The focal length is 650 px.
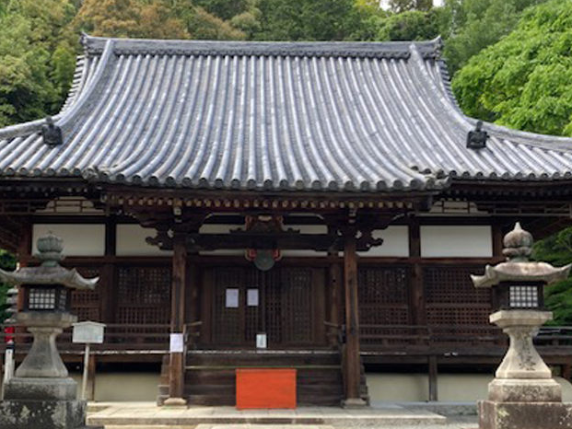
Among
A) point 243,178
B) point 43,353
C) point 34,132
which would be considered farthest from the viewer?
point 34,132

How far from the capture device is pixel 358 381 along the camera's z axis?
12.1m

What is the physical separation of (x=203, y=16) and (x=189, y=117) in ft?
90.7

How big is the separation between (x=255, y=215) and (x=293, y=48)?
880 cm

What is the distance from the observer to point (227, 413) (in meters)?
10.9

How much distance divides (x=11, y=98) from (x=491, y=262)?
1185 inches

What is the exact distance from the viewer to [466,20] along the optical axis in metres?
40.3

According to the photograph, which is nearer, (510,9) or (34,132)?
(34,132)

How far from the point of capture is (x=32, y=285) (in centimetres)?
862

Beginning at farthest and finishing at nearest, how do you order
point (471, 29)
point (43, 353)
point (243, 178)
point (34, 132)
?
point (471, 29)
point (34, 132)
point (243, 178)
point (43, 353)

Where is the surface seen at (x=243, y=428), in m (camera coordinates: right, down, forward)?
(-0.66, 3.35, 9.92)

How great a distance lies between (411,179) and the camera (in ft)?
38.8

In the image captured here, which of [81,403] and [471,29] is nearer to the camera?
[81,403]

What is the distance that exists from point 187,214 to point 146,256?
2048 mm

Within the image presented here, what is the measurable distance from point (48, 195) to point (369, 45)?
1114 cm

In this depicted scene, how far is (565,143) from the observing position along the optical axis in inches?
582

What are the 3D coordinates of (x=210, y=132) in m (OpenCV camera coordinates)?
(-1.84, -1.99, 15.70)

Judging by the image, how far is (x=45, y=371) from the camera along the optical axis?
8.08m

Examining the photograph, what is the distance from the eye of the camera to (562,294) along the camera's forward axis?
2052 centimetres

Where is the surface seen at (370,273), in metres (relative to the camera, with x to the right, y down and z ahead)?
(1.88, 1.32, 14.33)

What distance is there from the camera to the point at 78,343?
510 inches

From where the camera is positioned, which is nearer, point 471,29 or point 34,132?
point 34,132

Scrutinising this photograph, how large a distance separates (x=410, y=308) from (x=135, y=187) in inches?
256
